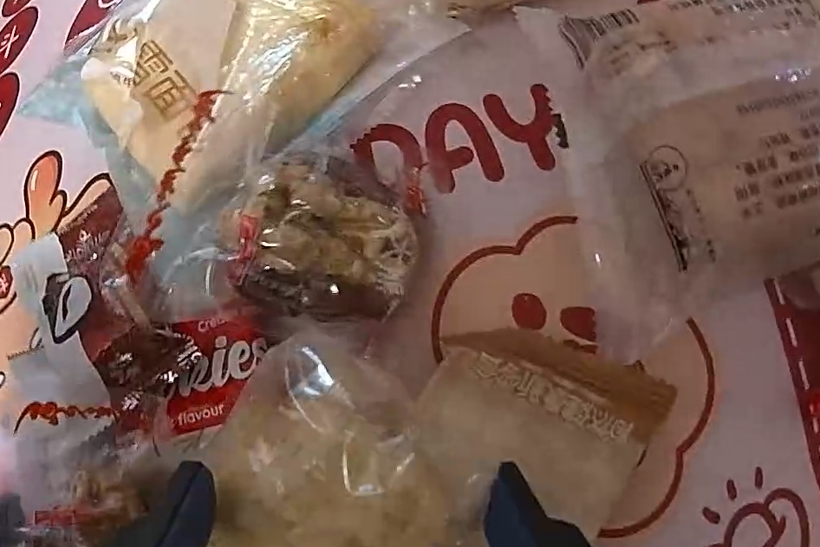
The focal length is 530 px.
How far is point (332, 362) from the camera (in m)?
0.13
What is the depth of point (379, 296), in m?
0.13
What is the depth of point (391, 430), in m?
0.12
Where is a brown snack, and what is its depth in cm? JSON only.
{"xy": [324, 242], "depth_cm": 12.6}
